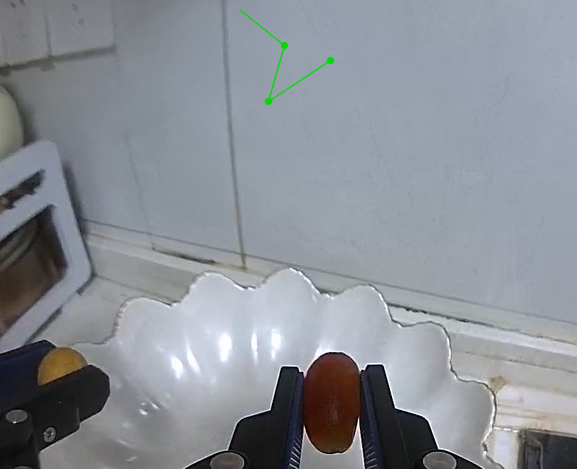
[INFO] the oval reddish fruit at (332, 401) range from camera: 10.8 centimetres
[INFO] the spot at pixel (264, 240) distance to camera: 36.5 centimetres
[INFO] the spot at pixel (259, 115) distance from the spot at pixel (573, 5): 22.2 centimetres
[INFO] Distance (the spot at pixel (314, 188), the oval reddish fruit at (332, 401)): 22.7 centimetres
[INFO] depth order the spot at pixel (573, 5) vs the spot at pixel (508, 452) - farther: the spot at pixel (508, 452)
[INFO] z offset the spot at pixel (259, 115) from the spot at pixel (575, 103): 9.4 centimetres
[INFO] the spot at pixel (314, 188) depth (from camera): 32.1 centimetres
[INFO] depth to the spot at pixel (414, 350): 28.9 centimetres
